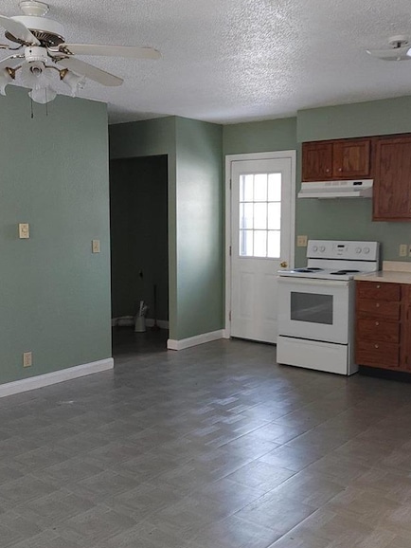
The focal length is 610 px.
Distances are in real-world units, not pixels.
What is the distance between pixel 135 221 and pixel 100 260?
7.93 feet

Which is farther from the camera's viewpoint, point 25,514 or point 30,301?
point 30,301

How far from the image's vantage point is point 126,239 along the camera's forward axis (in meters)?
8.01

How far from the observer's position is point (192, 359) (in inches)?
237

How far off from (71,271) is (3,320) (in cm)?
78

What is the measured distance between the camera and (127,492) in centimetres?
315

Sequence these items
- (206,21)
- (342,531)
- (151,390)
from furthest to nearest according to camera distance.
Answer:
1. (151,390)
2. (206,21)
3. (342,531)

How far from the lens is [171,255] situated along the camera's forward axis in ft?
21.1

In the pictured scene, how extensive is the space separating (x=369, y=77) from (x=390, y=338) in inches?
83.9

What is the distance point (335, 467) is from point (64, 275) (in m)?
2.93

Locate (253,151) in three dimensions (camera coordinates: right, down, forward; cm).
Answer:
(52, -134, 663)

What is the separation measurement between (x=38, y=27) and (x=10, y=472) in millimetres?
2339

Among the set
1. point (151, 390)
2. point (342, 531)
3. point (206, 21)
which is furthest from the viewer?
point (151, 390)

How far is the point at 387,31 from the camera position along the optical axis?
3334 mm

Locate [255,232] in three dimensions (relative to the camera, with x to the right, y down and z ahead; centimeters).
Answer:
(56, -46, 675)

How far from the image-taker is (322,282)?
5371 mm

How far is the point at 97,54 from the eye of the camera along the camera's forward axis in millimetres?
2876

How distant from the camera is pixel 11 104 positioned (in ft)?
15.7

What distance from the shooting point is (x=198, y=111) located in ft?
19.6

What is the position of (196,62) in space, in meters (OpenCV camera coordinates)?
(-0.06, -1.40, 4.04)

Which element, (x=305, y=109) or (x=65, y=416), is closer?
(x=65, y=416)

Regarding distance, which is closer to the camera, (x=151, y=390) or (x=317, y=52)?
(x=317, y=52)

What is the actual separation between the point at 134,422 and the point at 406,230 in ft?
9.74
